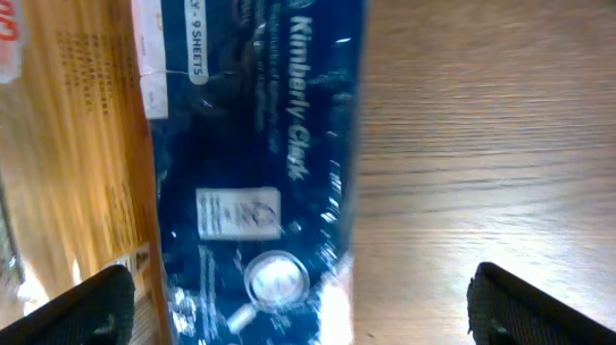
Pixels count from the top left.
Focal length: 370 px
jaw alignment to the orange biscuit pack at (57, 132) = left by 3.0 in, up by 1.2 in
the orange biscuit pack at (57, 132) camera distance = 4.3 in
